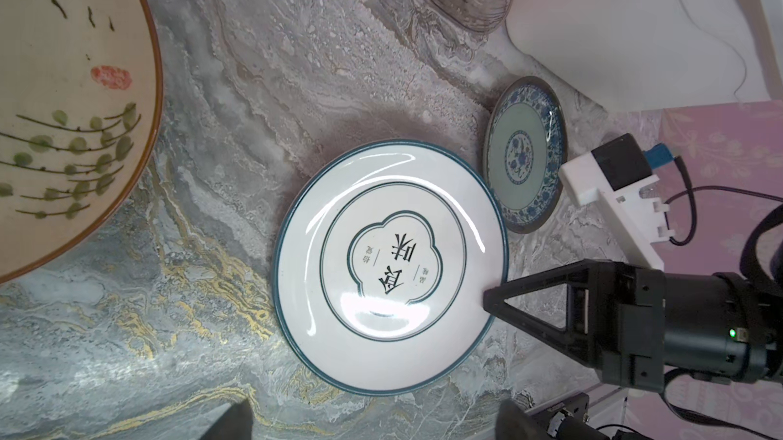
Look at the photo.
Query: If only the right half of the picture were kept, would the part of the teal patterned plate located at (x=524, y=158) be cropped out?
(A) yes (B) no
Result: B
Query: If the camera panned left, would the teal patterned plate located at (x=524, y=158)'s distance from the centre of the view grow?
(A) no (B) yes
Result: B
